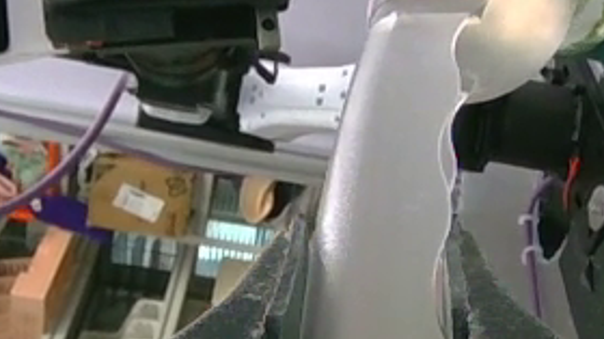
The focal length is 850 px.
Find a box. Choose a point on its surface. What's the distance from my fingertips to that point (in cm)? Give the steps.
Where the fingertips would meet: at (383, 244), depth ≈ 14.9 cm
Box: at (141, 197), depth ≈ 257.3 cm
Ahead = object depth - fingertip depth = 257.3 - 14.9 = 242.4 cm
Right of the fingertips ≈ -83.5 cm
Down from the fingertips ≈ 18.0 cm
Distance = sqrt(ahead^2 + right^2 + down^2) = sqrt(242.4^2 + (-83.5)^2 + 18.0^2) = 257.0 cm
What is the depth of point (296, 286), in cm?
11.5
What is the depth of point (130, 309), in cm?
288.4
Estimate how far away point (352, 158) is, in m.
0.144
